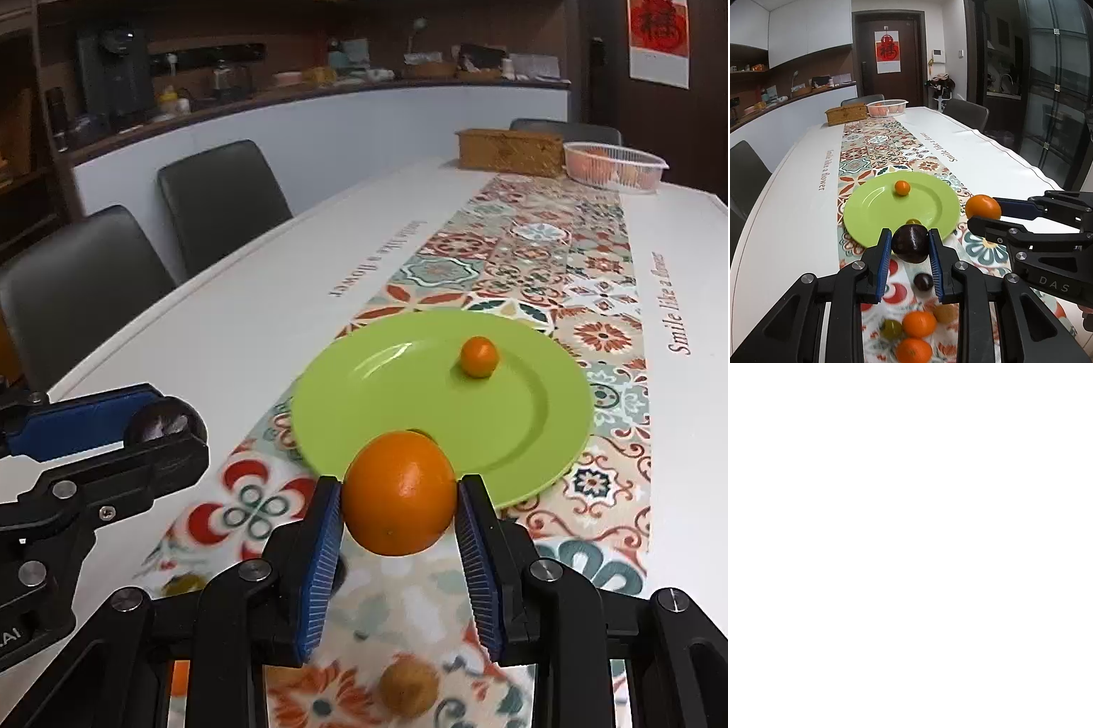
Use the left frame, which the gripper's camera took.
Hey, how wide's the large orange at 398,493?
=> 0.030m.
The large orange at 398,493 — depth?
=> 0.106m.
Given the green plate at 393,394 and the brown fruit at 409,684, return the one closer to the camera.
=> The brown fruit.
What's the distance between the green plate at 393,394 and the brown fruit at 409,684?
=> 0.219m.
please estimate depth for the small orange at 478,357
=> 0.330m.
